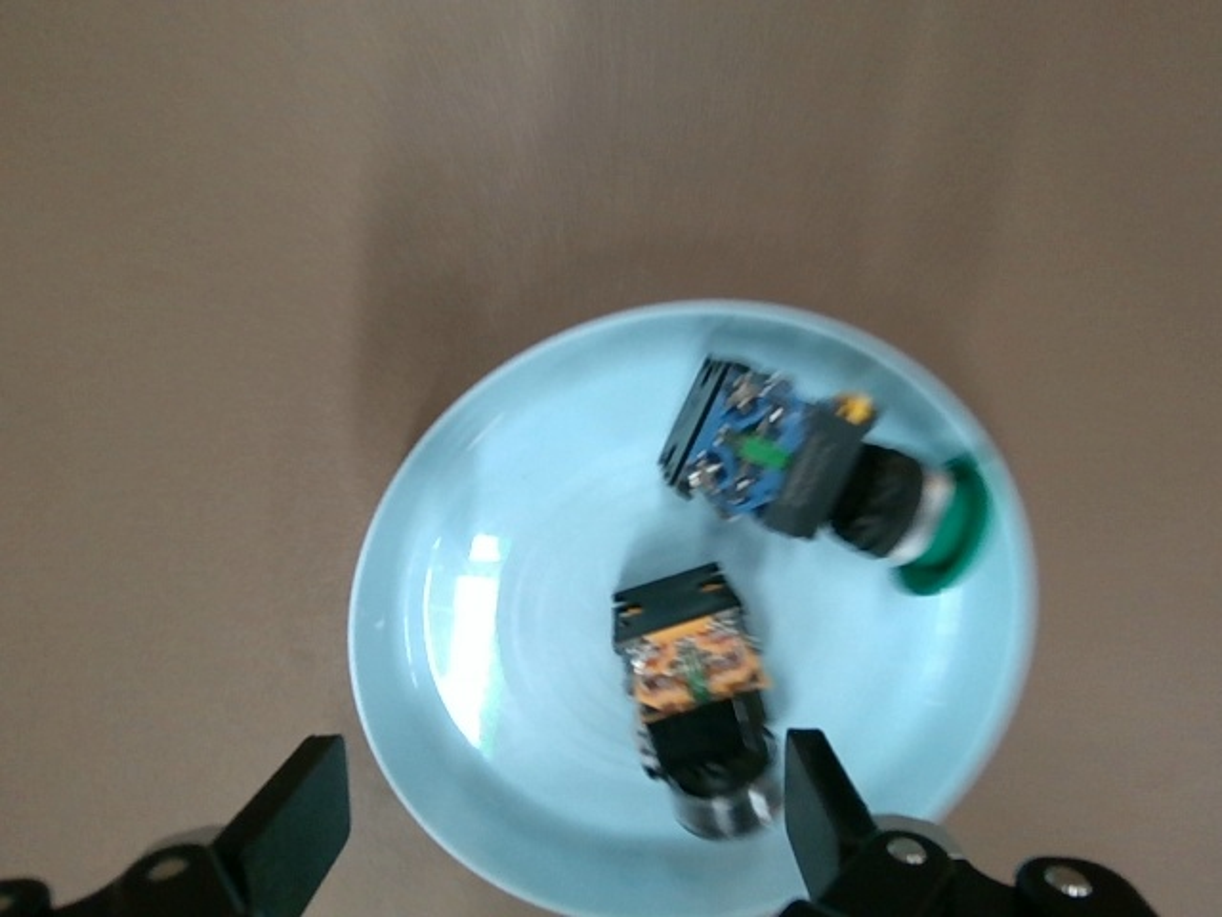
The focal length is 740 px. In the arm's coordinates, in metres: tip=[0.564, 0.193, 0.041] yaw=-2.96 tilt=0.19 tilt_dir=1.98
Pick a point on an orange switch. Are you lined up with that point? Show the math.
Orange switch: pixel (695, 692)
Going straight down, the gripper lands at: (573, 629)
Error right in the image: about 0.032 m
Error up in the image: about -0.007 m
Image right, in the arm's axes = (cos(yaw), sin(yaw)) = (cos(-2.96), sin(-2.96)) = (-0.984, -0.181)
Image up, in the arm's axes = (-sin(yaw), cos(yaw)) = (0.181, -0.984)
Move = error right * image right + error up * image up = 0.032 * (-0.984, -0.181) + (-0.007) * (0.181, -0.984) = (-0.033, 0.001) m
Goal = tip + move = (0.564, 0.193) + (-0.033, 0.001) = (0.531, 0.194) m
Distance to move = sqrt((-0.033)^2 + 0.001^2) = 0.033 m
Lined up (within 0.02 m)? 0.033 >= 0.02, so no
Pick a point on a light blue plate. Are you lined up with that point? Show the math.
Light blue plate: pixel (497, 631)
Going straight down, the gripper lands at: (573, 629)
Error right in the image: about -0.022 m
Error up in the image: about 0.001 m
Image right, in the arm's axes = (cos(yaw), sin(yaw)) = (cos(-2.96), sin(-2.96)) = (-0.984, -0.181)
Image up, in the arm's axes = (-sin(yaw), cos(yaw)) = (0.181, -0.984)
Move = error right * image right + error up * image up = -0.022 * (-0.984, -0.181) + 0.001 * (0.181, -0.984) = (0.022, 0.003) m
Goal = tip + move = (0.564, 0.193) + (0.022, 0.003) = (0.586, 0.196) m
Distance to move = sqrt(0.022^2 + 0.003^2) = 0.022 m
Lined up (within 0.02 m)? 0.022 >= 0.02, so no
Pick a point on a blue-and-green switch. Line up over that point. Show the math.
Blue-and-green switch: pixel (802, 463)
Going straight down, the gripper lands at: (573, 629)
Error right in the image: about 0.056 m
Error up in the image: about 0.058 m
Image right, in the arm's axes = (cos(yaw), sin(yaw)) = (cos(-2.96), sin(-2.96)) = (-0.984, -0.181)
Image up, in the arm's axes = (-sin(yaw), cos(yaw)) = (0.181, -0.984)
Move = error right * image right + error up * image up = 0.056 * (-0.984, -0.181) + 0.058 * (0.181, -0.984) = (-0.045, -0.067) m
Goal = tip + move = (0.564, 0.193) + (-0.045, -0.067) = (0.519, 0.126) m
Distance to move = sqrt((-0.045)^2 + (-0.067)^2) = 0.081 m
Lined up before moving (within 0.02 m)? 0.081 >= 0.02, so no
